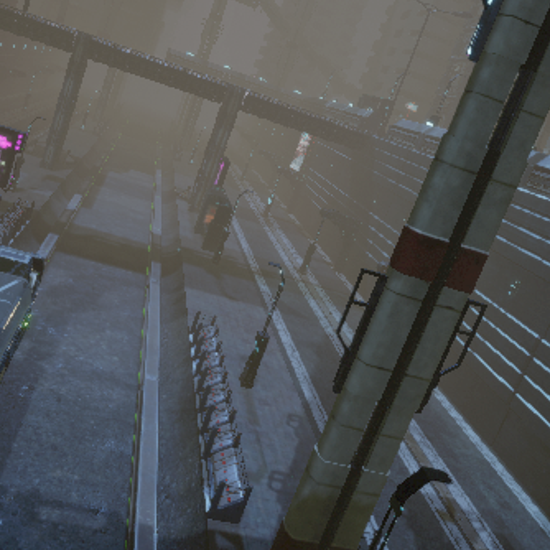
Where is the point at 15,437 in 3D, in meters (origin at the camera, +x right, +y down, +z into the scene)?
(-8.63, 5.17, 18.09)

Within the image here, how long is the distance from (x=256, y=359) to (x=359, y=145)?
2962 centimetres

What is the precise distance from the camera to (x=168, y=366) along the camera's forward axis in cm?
2501

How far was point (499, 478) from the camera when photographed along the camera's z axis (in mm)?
25742

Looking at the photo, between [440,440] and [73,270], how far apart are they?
21.0m

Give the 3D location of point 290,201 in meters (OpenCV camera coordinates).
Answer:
(1.74, -9.09, 62.14)

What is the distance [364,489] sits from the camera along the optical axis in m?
15.8

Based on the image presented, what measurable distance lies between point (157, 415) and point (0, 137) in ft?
54.7

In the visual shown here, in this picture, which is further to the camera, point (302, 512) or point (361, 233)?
point (361, 233)

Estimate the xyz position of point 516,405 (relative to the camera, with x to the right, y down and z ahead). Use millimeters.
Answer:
(10864, 5560, 26615)

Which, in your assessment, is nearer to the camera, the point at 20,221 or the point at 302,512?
the point at 302,512

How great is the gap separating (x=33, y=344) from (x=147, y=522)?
10.1 meters

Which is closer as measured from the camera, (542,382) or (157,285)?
(542,382)

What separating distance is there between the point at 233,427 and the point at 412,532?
691 centimetres

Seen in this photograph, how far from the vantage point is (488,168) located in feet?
41.6

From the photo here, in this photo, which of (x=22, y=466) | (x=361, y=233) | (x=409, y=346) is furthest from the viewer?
(x=361, y=233)

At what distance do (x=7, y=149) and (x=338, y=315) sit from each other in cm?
2307

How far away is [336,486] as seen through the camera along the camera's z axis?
613 inches

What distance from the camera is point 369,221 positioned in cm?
4390

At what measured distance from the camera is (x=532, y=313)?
2687 centimetres

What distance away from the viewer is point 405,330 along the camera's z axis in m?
14.1

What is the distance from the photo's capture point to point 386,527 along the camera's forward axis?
19850 millimetres

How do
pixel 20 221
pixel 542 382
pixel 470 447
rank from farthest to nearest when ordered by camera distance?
pixel 20 221 → pixel 470 447 → pixel 542 382
